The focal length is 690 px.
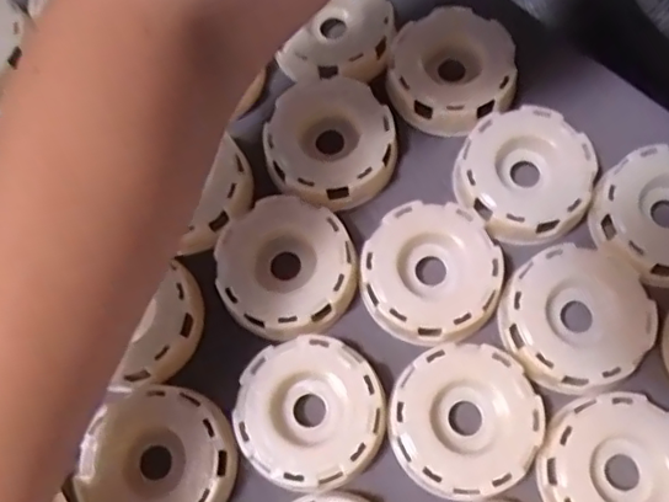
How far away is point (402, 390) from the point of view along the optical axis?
301 mm

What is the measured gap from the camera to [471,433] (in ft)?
1.003

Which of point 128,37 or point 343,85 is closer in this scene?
point 128,37

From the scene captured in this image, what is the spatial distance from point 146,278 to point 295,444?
10.9 centimetres

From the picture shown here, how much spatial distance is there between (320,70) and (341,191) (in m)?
0.072

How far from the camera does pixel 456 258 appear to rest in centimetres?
32.0

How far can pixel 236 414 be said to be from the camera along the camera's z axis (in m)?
0.302

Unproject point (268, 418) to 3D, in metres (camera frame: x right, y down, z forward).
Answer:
(-0.029, 0.073, 0.299)

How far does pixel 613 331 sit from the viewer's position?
30.3cm

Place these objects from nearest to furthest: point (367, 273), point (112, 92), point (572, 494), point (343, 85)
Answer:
1. point (112, 92)
2. point (572, 494)
3. point (367, 273)
4. point (343, 85)

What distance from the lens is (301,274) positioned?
0.329 meters

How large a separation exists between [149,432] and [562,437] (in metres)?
0.180

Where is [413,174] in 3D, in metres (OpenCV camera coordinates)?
(0.041, -0.040, 0.354)

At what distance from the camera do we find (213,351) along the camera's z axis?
330mm

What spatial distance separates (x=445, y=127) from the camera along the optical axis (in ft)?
1.154

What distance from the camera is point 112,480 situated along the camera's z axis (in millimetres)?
297

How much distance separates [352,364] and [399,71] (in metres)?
0.152

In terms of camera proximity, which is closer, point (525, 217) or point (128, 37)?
point (128, 37)

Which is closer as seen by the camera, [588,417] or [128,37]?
[128,37]

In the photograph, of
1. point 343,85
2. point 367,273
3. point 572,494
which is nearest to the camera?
point 572,494

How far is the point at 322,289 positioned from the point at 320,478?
8.3cm

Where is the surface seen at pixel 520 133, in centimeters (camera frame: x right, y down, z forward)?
(9.2, -5.8, 33.6)
